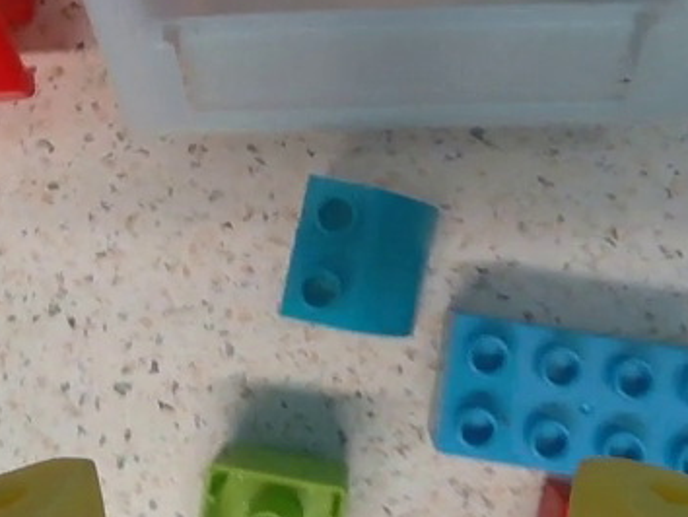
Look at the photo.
**Question:** How far does point (405, 428) lie from the point of view of this shot (centimetres)? No need to be exact. Reply in plain English.
**Answer:** 19 centimeters, roughly.

**Question:** delta depth point (653, 220) vs point (399, 53) (centimetres)? No need to be exact. Reply in plain English.
**Answer:** Around 4 centimeters, I think.

**Question:** Are the camera and the blue plate at pixel (584, 391) separated by more than 7 centimeters? Write 1 for yes and 0 for no.
**Answer:** 1

**Question:** Looking at this photo, is point (374, 372) farther from the camera than the white bin at pixel (409, 61)? Write 1 for yes and 0 for no.
**Answer:** 1

**Question:** What's the distance to point (276, 168) from the camera position (centimetres)? No need to be exact. Reply in plain English.
**Answer:** The camera is 19 centimeters from point (276, 168).

**Question:** does the camera sit more than 9 centimeters from point (580, 228)
Write 1 for yes and 0 for no.
**Answer:** 1

**Question:** From the viewpoint of this shot, is point (673, 181) under 30 centimeters away? Write 1 for yes and 0 for no.
**Answer:** 1

